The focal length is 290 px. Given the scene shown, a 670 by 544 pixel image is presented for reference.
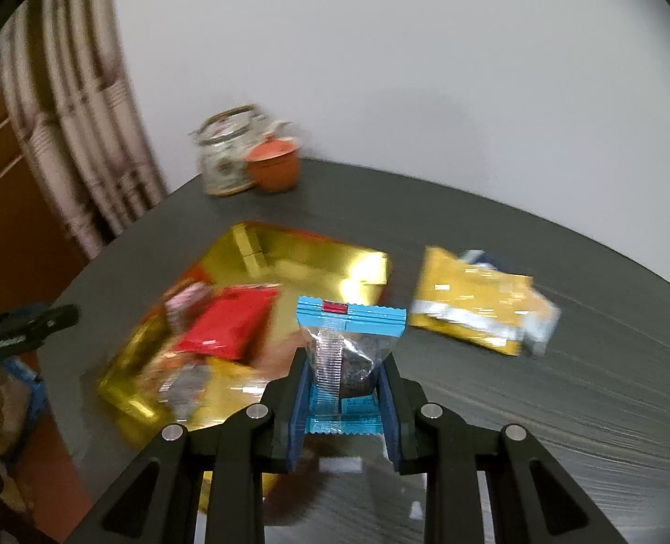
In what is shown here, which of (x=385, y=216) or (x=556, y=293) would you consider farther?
(x=385, y=216)

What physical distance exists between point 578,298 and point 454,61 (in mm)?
330

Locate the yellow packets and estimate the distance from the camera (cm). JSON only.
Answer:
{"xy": [478, 307], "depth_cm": 21.4}

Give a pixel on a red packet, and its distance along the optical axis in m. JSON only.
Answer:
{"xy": [228, 324], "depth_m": 0.215}

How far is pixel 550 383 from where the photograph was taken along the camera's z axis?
0.178 meters

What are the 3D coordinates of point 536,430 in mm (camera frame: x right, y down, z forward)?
(155, 121, 154)

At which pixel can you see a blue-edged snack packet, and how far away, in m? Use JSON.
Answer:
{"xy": [349, 340], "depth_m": 0.100}

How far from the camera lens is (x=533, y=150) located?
29.1 centimetres

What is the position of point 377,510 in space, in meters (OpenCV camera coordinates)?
(0.026, 0.155, 0.136)

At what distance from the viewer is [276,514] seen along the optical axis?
0.450 feet

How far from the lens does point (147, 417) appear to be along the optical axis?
7.31 inches

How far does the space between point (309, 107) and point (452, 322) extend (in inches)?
16.61

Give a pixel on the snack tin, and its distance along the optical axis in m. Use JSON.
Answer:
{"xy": [368, 266], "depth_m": 0.251}

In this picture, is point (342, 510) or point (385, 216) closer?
point (342, 510)

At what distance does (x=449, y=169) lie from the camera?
0.387 metres

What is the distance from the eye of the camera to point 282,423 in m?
0.070

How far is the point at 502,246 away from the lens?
301 millimetres

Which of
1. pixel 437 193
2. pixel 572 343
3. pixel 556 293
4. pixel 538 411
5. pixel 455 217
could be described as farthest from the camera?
pixel 437 193

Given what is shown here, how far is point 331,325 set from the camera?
10.1cm

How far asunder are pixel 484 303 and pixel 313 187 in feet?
1.024

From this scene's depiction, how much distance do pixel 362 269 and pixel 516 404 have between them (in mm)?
180
